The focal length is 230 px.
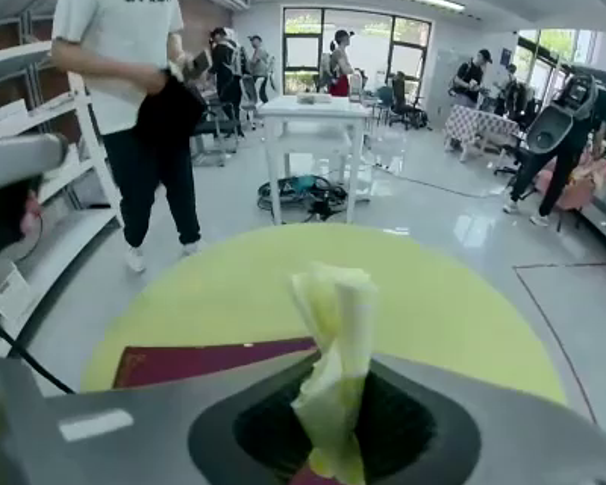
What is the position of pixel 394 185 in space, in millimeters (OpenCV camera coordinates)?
(865, -550, 2023)

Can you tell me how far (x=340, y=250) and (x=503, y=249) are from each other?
5.544 feet

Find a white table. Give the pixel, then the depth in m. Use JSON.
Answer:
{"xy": [317, 135], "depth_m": 1.416}

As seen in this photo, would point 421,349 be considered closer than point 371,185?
Yes

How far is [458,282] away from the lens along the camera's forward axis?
29.7 centimetres

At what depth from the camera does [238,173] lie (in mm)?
2332

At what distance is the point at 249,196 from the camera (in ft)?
6.45

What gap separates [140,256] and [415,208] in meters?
2.06

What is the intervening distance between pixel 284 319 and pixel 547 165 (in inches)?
115.94

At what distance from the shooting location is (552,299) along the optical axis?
0.92 metres

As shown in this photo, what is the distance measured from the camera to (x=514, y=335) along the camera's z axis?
21.9cm

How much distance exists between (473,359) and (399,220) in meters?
1.52

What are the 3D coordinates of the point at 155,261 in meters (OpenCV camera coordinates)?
(-0.972, 0.125, 1.415)

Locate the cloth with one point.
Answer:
(335,325)

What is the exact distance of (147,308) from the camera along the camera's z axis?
298 millimetres

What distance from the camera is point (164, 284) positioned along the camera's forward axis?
0.33 meters

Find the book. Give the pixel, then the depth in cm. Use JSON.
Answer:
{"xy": [202, 359], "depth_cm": 20.3}

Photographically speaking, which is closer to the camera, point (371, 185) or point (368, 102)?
point (371, 185)

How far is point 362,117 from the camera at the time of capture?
42.78 inches

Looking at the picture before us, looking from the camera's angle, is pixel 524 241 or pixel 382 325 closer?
pixel 382 325
